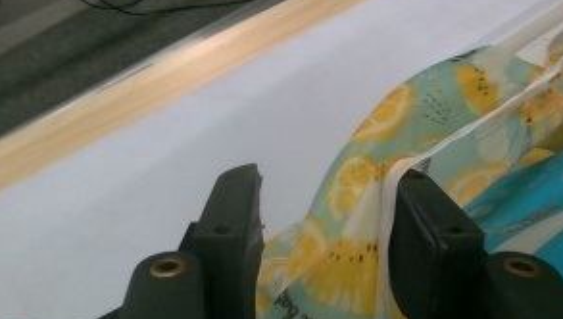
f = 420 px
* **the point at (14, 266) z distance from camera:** 0.341 metres.
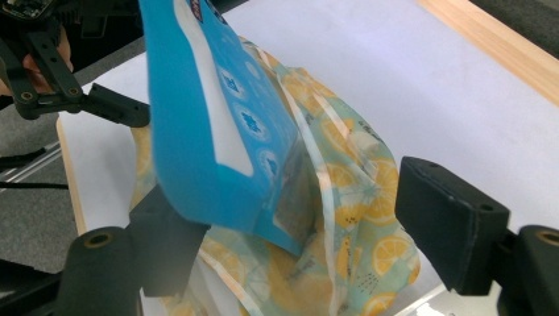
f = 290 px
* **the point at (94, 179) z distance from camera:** 0.353 metres.
